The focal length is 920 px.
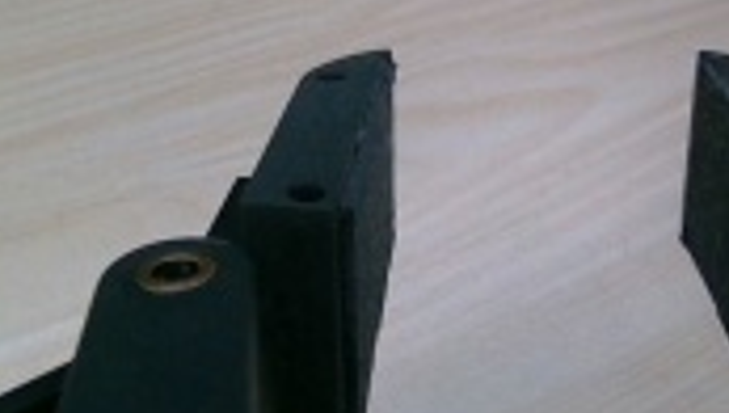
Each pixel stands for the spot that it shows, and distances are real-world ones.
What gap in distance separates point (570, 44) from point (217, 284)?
0.726 ft

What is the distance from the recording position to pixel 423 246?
0.23 metres

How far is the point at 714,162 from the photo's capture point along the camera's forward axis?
0.336ft

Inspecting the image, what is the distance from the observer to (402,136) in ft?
0.83

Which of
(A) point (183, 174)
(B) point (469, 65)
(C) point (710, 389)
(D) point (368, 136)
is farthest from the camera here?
(B) point (469, 65)

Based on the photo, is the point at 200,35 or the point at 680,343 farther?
the point at 200,35

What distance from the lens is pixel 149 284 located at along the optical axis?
7.7cm

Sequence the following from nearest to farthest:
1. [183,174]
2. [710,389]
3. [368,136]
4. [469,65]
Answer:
1. [368,136]
2. [710,389]
3. [183,174]
4. [469,65]

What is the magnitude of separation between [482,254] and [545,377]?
0.04 metres

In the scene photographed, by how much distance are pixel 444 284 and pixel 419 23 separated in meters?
0.09

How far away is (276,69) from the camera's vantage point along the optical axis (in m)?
0.27

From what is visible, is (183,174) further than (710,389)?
Yes

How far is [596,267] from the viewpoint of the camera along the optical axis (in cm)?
22.8

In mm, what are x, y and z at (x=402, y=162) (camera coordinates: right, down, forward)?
(11, -12, 248)

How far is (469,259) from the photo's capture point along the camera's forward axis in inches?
9.09

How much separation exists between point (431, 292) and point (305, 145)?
0.458ft

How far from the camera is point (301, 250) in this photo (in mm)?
81

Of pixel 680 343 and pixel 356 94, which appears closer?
pixel 356 94

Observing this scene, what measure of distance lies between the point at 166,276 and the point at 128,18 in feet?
0.72

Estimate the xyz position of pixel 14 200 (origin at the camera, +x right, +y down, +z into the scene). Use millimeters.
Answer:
(-87, -2, 243)

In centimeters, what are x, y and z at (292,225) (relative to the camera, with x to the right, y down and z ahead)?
(-0.6, 0.2, 8.0)

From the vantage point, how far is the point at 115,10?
0.932ft

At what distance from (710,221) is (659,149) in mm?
153
